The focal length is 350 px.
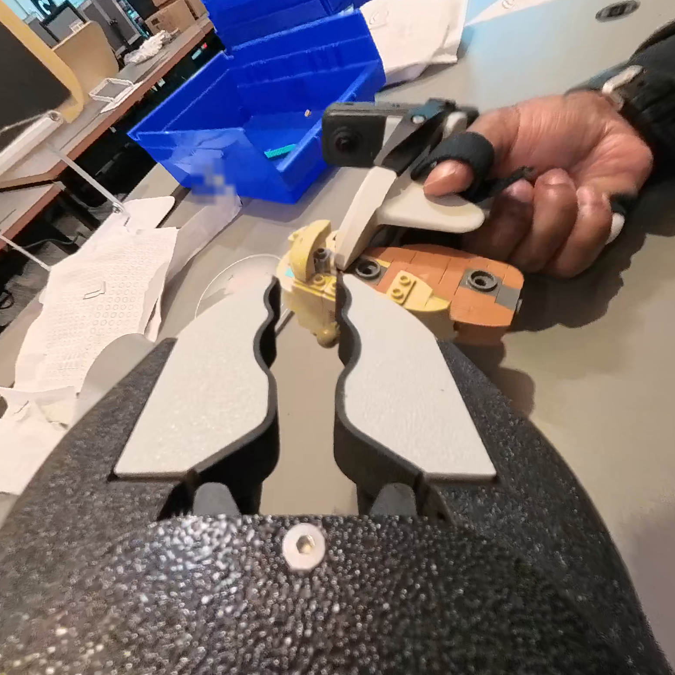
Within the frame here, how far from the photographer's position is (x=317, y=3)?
0.511 meters

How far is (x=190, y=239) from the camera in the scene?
1.298 ft

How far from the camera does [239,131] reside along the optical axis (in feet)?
1.007

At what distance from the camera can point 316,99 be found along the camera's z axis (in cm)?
47.6

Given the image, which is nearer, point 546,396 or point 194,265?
point 546,396

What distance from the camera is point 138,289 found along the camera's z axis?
36.4 cm

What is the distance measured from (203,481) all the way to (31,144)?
23.73 inches

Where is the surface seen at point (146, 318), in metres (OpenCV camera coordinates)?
(-0.207, -0.022, 0.359)

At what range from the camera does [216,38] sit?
191.9 cm

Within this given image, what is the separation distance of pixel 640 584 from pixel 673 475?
4.9 centimetres

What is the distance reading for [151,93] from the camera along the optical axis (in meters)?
1.691

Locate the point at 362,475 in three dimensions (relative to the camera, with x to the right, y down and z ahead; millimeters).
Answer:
(5, 28, 75)

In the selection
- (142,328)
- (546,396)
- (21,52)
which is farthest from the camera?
(21,52)

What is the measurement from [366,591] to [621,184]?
234 mm

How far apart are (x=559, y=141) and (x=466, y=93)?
263 mm

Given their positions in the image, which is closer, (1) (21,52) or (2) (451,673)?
(2) (451,673)

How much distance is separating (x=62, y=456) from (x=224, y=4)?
839 mm

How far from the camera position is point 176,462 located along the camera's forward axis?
6.3 centimetres

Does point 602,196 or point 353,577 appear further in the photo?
point 602,196

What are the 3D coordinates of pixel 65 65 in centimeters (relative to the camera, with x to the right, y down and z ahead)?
(-38.9, -38.8, 43.4)

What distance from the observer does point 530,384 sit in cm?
21.3

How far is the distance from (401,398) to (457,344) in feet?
0.572

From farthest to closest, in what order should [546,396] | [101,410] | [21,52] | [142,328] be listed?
[21,52]
[142,328]
[546,396]
[101,410]
